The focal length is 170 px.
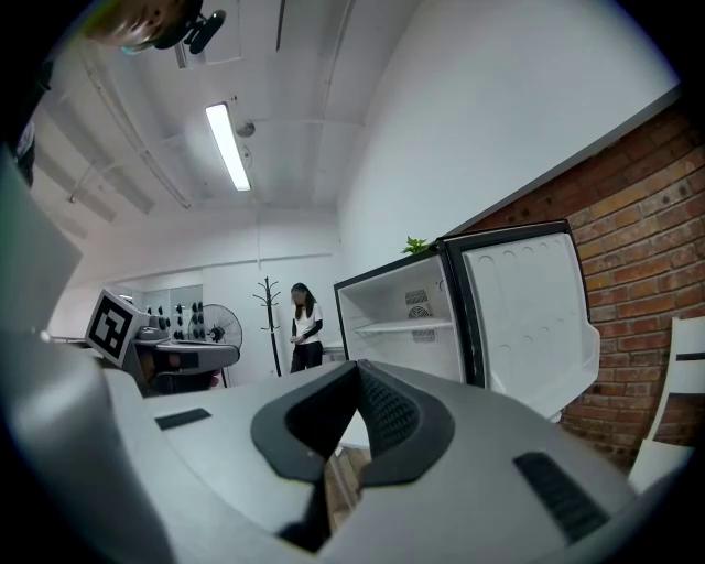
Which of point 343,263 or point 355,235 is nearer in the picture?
point 355,235

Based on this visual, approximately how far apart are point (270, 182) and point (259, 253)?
3.905 ft

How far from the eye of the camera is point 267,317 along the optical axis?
2372mm

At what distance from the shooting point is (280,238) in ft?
8.90

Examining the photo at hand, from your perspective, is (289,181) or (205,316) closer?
(205,316)

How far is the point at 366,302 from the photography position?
2.169ft

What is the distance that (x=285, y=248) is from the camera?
8.871 ft

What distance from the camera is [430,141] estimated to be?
2.528 feet

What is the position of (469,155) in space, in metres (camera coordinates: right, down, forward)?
(0.535, -0.583, 0.579)

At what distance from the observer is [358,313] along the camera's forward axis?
2.051 feet

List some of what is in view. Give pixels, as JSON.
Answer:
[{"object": "shelf", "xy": [410, 325]}]

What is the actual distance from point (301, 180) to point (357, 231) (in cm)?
135.7

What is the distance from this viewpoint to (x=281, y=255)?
2.66 metres

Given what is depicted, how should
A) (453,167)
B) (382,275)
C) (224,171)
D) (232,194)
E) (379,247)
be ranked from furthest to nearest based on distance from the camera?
1. (232,194)
2. (224,171)
3. (379,247)
4. (453,167)
5. (382,275)

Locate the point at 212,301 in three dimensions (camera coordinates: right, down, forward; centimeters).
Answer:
(-229.9, 33.7, 217.7)

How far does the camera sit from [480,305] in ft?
0.83

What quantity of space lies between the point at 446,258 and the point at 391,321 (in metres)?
0.44

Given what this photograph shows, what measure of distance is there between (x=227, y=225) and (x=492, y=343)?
11.700 feet
